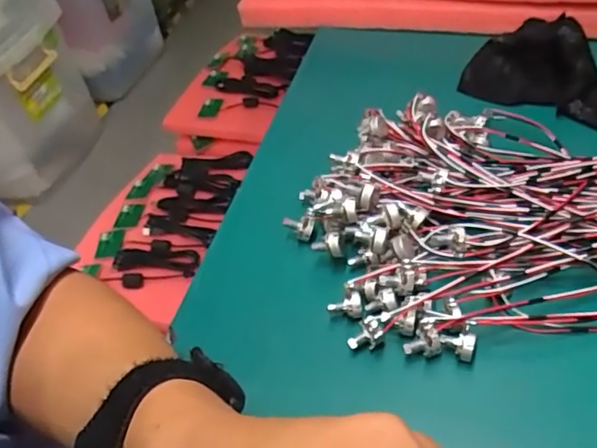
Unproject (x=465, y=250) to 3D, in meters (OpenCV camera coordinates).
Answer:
(0.103, 0.016, 0.329)

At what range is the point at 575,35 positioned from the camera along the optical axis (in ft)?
1.365

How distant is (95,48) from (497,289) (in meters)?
1.885

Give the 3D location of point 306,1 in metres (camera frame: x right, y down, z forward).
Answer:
(0.012, -0.237, 0.623)

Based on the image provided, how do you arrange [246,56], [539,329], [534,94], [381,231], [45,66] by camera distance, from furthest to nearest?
[45,66]
[246,56]
[534,94]
[381,231]
[539,329]

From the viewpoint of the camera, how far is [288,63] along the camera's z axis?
1.354m

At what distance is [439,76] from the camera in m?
0.555

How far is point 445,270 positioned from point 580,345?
3.52 inches

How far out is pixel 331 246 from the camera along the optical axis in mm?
361

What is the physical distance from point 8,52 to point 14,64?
2.9cm

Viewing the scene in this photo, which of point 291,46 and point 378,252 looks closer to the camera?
point 378,252

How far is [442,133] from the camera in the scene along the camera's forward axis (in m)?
0.394

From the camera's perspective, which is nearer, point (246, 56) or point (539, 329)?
point (539, 329)

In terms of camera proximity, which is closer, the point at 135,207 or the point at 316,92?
the point at 316,92

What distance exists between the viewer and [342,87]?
0.590 metres

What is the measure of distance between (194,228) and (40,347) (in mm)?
747

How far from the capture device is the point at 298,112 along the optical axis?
581 millimetres

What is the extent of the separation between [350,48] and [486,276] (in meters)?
0.356

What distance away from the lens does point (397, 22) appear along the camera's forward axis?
0.580 meters

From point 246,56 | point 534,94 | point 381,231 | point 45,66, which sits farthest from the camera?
point 45,66

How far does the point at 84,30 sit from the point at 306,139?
5.171 ft

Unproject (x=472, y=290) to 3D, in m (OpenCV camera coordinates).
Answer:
(0.101, 0.039, 0.312)

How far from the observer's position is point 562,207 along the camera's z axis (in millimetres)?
341
